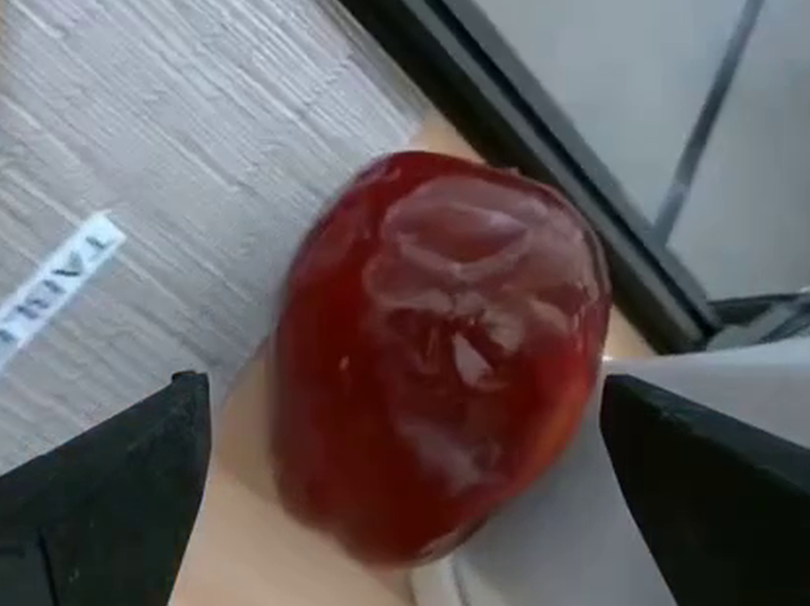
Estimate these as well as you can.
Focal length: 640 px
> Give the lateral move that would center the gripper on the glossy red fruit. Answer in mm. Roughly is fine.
9mm right
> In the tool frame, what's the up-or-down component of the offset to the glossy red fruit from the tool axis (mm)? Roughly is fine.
3mm up
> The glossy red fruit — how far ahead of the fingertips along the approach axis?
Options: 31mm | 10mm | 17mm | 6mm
31mm
